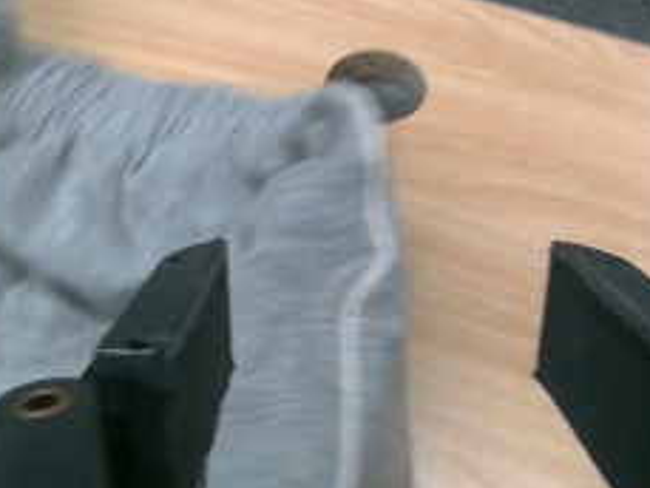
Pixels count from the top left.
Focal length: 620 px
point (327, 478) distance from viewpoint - 0.167 metres
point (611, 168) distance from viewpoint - 0.275 metres
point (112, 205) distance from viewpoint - 0.240 metres
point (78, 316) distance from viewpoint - 0.224 metres
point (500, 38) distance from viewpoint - 0.319 metres
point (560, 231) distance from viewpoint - 0.257 metres
